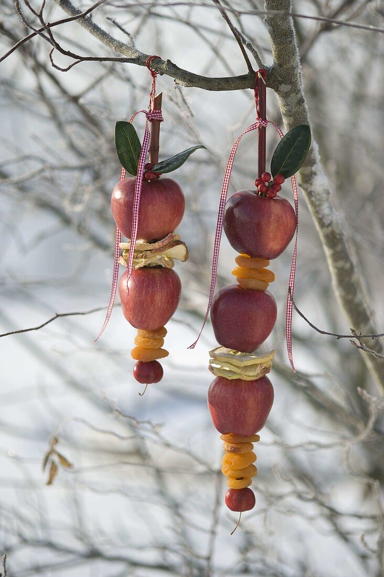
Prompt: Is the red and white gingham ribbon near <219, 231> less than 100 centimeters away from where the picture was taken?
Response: Yes

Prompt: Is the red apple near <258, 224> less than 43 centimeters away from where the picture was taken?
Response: No

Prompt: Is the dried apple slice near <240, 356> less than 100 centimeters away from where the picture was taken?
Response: Yes

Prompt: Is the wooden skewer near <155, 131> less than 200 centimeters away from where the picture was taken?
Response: Yes

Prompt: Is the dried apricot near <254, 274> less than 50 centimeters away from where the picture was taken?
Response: No

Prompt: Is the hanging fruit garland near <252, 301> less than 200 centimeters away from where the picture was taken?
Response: Yes

